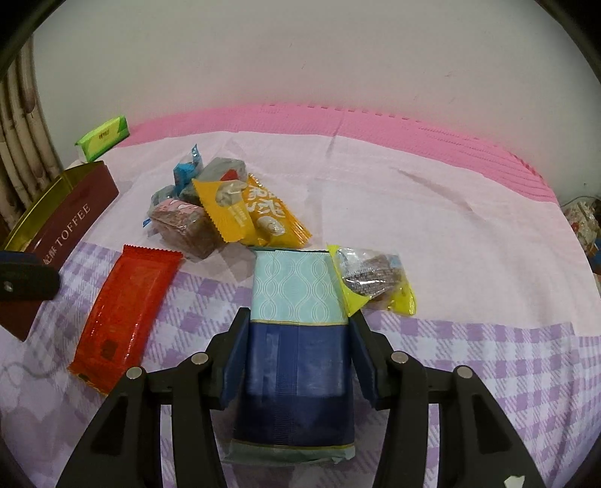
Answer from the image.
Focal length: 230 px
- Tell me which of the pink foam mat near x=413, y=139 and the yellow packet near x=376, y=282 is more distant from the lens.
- It would be the pink foam mat.
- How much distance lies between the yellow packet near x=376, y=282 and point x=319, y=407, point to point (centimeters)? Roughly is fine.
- 7 cm
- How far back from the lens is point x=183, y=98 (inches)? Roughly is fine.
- 16 in.
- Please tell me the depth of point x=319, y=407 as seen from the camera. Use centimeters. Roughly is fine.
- The depth is 8 cm.
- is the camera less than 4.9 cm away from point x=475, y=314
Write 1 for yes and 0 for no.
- 0
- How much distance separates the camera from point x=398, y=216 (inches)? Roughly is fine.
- Close to 7 in.
